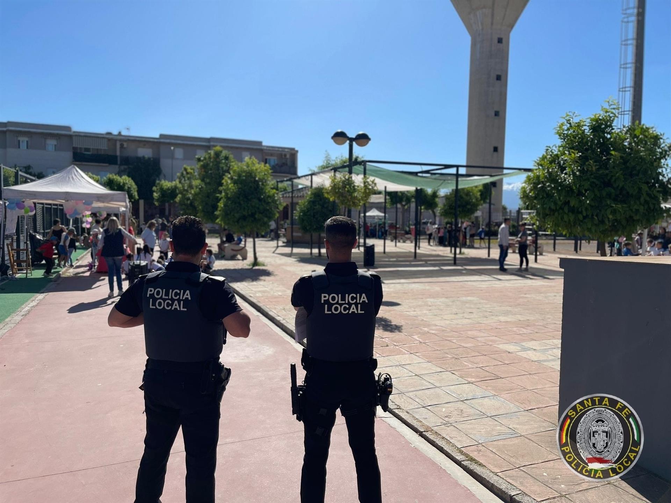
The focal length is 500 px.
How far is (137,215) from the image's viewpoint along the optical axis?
53.3 meters

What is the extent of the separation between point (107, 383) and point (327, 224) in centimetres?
359

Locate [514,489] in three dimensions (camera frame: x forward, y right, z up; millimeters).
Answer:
(3125, 1120, -1490)

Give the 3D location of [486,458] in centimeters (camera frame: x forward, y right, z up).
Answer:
(354, 108, -147)

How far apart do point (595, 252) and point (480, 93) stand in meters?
24.7

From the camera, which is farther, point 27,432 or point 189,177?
point 189,177

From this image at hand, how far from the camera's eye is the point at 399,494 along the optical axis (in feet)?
10.4

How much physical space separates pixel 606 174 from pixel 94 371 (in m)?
7.64

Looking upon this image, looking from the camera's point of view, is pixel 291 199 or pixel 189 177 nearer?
pixel 291 199

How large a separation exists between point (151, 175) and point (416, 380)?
168ft

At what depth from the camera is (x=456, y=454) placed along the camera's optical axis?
3.62m

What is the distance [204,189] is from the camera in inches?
983

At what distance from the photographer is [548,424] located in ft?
13.6

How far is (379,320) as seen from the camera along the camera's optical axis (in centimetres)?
826

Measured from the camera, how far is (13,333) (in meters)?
7.19

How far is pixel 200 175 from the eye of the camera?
2677 cm

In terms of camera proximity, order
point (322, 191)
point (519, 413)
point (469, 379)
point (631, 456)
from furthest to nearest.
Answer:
1. point (322, 191)
2. point (469, 379)
3. point (519, 413)
4. point (631, 456)

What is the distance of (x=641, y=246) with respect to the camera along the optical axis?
19656 millimetres

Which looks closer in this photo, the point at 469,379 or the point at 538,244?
the point at 469,379

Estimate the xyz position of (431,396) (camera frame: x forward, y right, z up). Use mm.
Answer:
(4773, 922, -1390)

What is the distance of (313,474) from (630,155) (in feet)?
24.2

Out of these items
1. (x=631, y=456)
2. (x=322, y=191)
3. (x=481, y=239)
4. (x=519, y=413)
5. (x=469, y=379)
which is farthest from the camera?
(x=481, y=239)

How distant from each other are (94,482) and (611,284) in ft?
12.5
